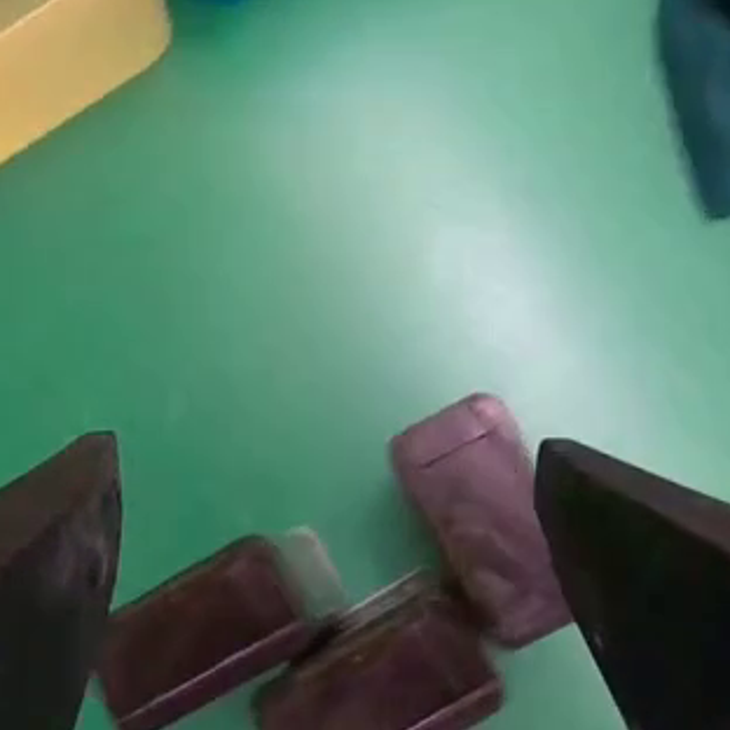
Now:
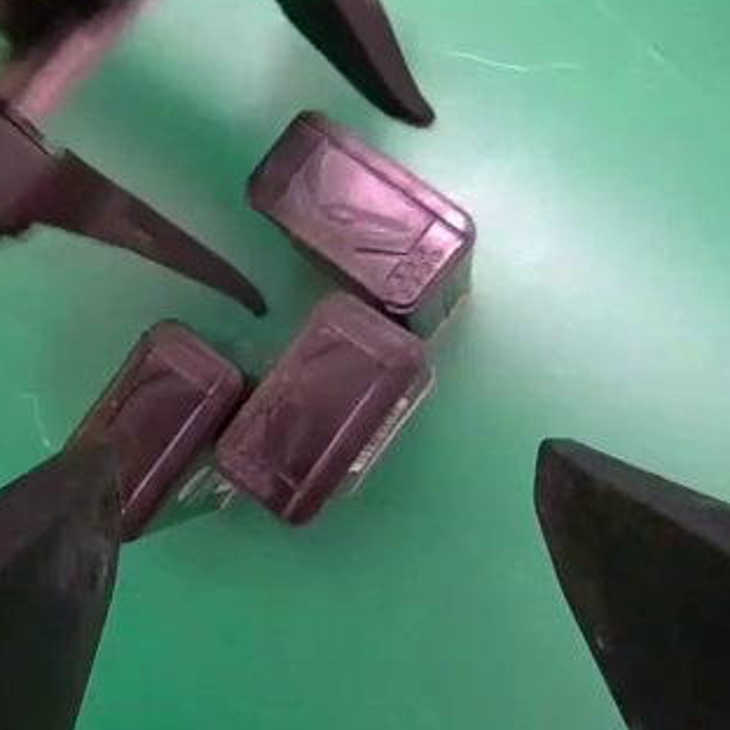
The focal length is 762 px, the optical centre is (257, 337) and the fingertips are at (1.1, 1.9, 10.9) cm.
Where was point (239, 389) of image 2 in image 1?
[315, 637]
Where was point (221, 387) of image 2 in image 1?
[291, 631]
